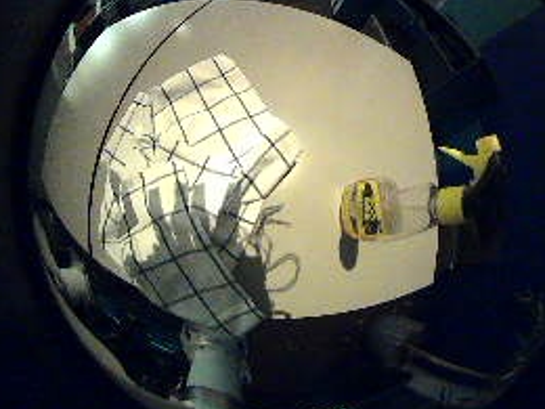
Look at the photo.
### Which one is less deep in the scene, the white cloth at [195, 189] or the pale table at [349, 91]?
white cloth

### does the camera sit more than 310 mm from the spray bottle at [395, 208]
nope

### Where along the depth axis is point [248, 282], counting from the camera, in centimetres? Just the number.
23.7

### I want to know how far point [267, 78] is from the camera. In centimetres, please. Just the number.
25.5

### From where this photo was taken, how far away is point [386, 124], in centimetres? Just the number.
26.9

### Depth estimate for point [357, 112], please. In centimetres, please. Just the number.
26.5

